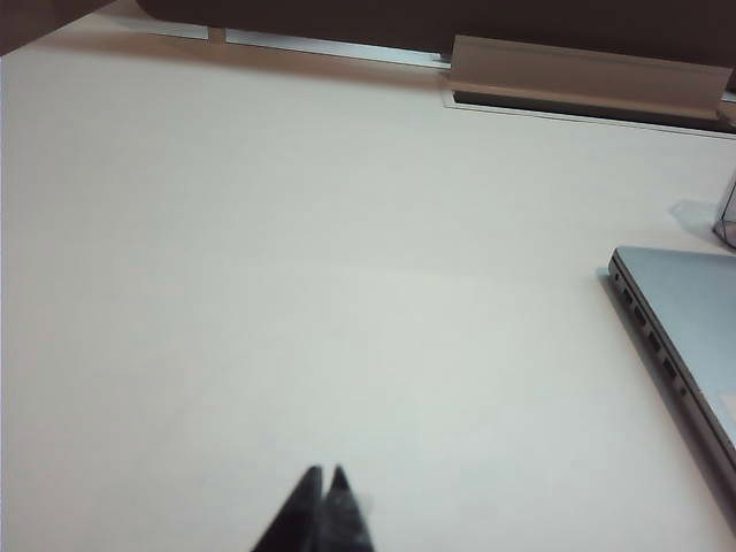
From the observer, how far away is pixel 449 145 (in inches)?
20.74

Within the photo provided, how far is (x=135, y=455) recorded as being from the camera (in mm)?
224

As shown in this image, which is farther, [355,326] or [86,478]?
[355,326]

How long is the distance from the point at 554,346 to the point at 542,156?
281mm

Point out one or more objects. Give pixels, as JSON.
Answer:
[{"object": "cup", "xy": [726, 220]}]

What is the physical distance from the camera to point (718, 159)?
0.57 m

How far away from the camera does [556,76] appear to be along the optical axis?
710mm

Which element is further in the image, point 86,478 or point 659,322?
point 659,322

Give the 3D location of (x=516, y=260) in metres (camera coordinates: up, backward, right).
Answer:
(0.012, -0.373, 0.099)

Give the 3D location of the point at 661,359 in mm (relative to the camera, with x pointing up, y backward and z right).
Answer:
(-46, -292, 158)

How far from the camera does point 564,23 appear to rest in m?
0.69

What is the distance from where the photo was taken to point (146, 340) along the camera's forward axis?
276 millimetres

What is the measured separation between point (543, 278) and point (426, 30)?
482 millimetres

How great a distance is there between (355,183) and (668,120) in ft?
1.55

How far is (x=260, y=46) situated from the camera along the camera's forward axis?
2.393 ft

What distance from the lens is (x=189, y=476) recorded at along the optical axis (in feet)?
0.72

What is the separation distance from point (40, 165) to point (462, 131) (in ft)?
1.28

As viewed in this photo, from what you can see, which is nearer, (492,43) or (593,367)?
(593,367)
